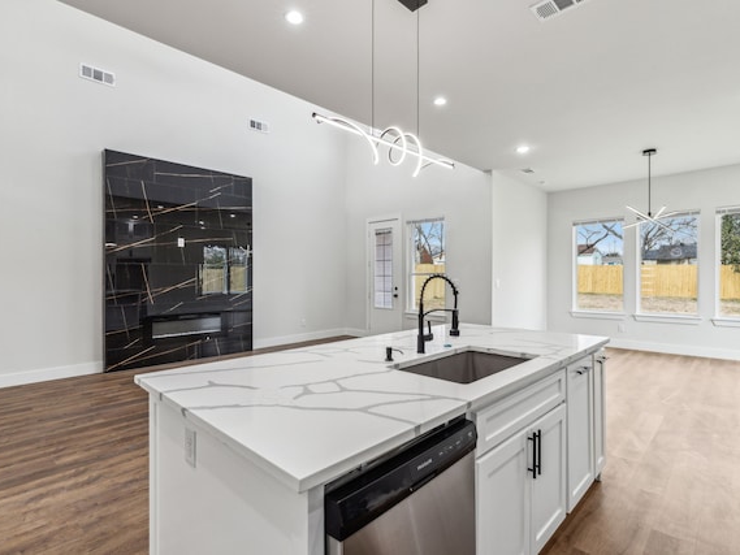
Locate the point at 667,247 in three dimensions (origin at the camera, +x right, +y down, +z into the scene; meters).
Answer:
(4.64, -0.46, 6.02)

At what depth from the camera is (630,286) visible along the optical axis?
6.31 m

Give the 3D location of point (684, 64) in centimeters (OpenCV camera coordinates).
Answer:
(226, -153, 278)

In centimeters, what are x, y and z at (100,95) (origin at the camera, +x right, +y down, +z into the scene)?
(-328, -222, 488)

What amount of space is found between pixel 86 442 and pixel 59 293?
2492 mm

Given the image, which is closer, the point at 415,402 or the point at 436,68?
the point at 415,402

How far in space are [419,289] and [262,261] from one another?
2606mm

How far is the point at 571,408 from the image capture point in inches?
76.7

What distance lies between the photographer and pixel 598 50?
8.60 feet

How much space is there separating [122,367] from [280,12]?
4.48 meters

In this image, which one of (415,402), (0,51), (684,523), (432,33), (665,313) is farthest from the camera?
(665,313)

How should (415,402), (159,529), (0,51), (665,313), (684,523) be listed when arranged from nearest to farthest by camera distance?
1. (415,402)
2. (159,529)
3. (684,523)
4. (0,51)
5. (665,313)

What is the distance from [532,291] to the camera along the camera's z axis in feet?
21.8

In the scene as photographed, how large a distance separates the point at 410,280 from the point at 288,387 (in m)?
5.38

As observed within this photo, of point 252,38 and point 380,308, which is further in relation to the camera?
point 380,308

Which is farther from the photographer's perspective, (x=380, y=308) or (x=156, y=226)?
(x=380, y=308)

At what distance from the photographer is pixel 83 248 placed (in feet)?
15.7

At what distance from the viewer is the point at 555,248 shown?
7.02 metres

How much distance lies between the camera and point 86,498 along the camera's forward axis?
2229 mm

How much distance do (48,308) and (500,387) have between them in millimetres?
5192

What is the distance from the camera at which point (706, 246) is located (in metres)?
5.64

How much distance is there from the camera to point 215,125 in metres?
5.89

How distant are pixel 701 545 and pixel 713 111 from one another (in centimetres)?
371
